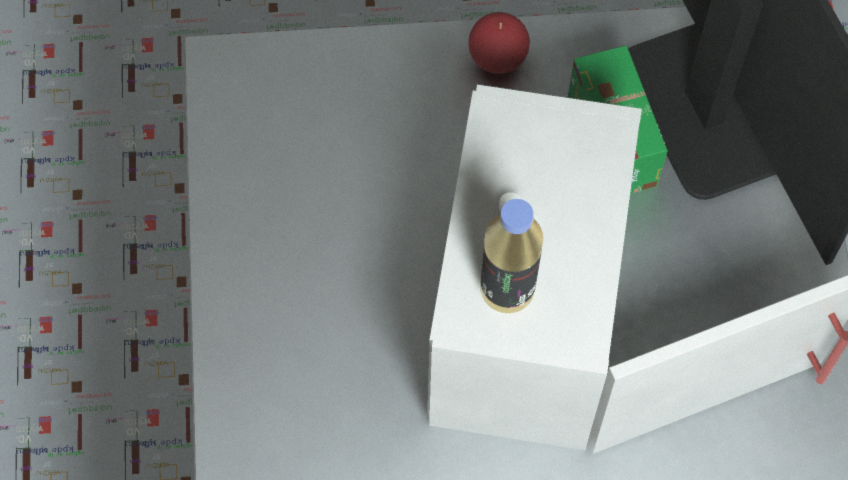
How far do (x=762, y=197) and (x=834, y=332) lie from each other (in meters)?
0.242

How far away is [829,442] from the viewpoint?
204.6 centimetres

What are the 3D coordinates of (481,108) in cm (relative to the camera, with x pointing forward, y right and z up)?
(193.8, 6.1, 13.9)

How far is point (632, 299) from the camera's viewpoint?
6.939ft

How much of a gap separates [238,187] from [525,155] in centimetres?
41.3

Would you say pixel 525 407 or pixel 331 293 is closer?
pixel 525 407

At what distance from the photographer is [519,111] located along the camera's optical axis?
1.937m

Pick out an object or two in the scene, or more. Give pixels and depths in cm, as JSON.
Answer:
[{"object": "monitor", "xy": [757, 104], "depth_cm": 207.7}]

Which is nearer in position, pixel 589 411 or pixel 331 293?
pixel 589 411

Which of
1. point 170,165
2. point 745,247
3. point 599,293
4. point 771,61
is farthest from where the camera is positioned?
point 170,165

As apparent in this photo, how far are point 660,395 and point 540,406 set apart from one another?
12.7cm

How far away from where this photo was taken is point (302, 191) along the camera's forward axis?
2.168m

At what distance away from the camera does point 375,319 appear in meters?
2.102

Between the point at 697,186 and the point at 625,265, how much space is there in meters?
0.132

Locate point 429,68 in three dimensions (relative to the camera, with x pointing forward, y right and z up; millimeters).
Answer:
(2237, 7, 209)

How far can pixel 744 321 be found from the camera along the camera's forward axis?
184.2 centimetres

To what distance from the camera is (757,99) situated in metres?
2.072

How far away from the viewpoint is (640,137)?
2.094m
